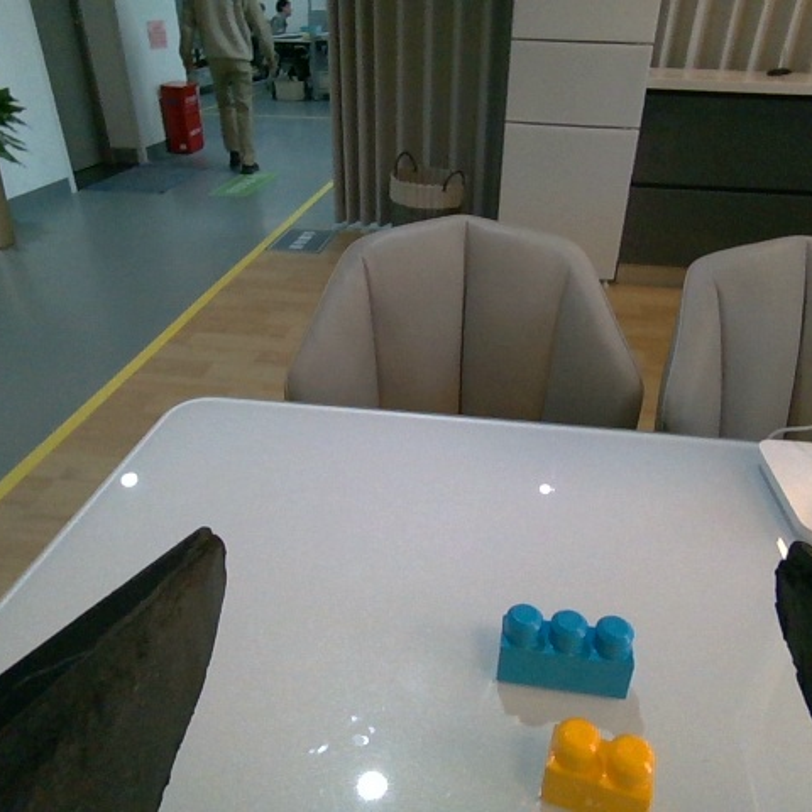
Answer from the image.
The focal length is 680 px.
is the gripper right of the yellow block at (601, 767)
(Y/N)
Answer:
N
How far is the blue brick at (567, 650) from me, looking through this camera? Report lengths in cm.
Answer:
approximately 47.3 centimetres
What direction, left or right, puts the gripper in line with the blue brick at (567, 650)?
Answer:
right
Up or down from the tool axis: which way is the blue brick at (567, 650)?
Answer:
down
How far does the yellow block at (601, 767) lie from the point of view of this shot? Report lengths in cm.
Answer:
approximately 39.5 centimetres
